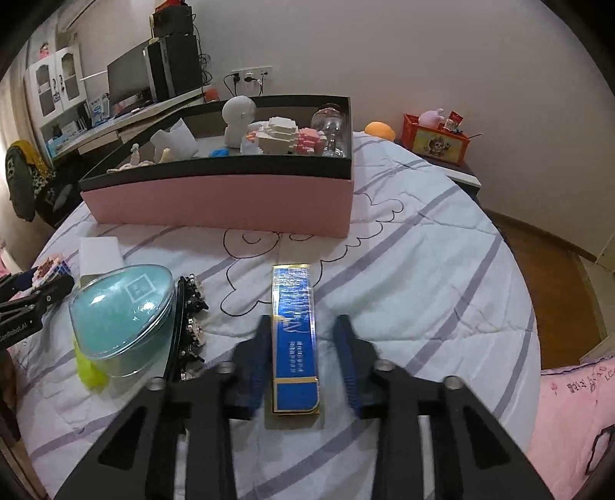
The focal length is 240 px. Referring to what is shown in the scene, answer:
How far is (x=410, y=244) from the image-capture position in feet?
0.507

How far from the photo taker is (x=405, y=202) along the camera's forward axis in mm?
187

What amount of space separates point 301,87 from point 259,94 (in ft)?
0.777

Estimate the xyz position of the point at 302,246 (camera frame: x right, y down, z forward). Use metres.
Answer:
(0.000, -0.011, 0.157)

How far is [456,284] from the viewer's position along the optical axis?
0.427ft

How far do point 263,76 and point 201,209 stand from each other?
1297mm

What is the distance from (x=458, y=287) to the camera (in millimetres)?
128

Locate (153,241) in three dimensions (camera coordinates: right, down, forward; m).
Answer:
(-0.124, -0.018, 0.169)

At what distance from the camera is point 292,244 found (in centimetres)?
15.9

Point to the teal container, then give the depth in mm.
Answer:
(123, 315), 93 mm

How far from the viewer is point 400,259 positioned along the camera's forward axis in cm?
14.5

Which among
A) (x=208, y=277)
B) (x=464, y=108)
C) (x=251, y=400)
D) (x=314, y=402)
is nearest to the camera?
(x=251, y=400)

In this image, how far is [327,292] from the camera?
13.2cm

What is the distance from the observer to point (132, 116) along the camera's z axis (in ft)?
2.392

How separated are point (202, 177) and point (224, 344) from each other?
0.348ft

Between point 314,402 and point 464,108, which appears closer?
point 314,402

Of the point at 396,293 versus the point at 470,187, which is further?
the point at 470,187

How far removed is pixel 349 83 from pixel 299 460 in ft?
4.476
